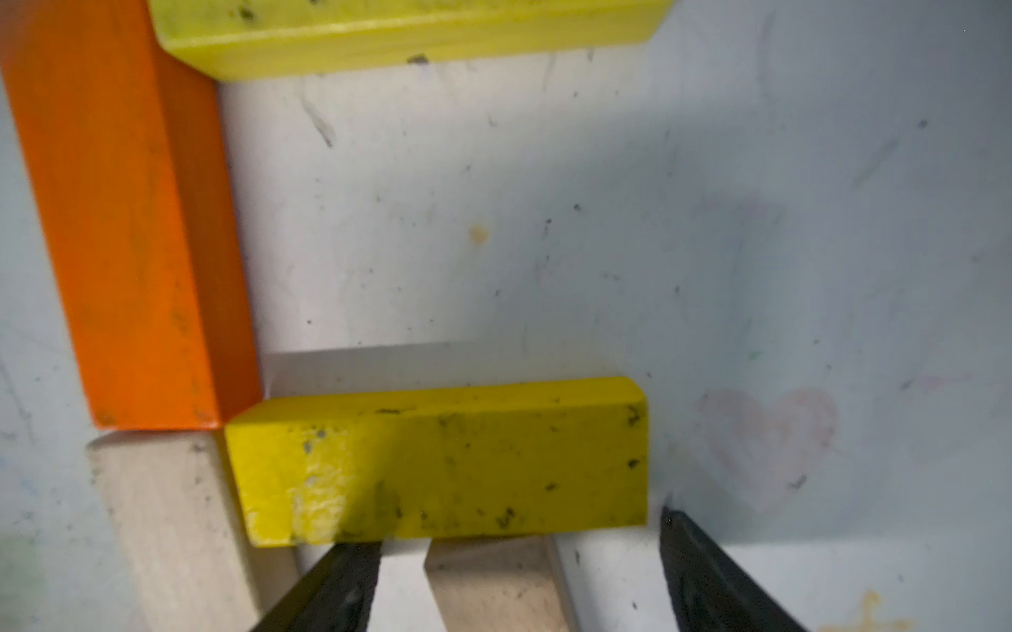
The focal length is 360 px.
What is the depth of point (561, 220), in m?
0.080
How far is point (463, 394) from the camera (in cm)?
8.4
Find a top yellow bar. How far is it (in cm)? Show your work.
Position in the image: (237, 40)
Edges: (158, 40), (645, 40)
Size in the image = 645 - 158 = 487 px
Physical size: about 8.8 cm
Distance = focal length * physical size / size in the image = 360 * 8.8 / 487 = 6.5 cm
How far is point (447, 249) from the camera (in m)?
0.082
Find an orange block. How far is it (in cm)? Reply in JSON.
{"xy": [114, 110], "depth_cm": 6.4}
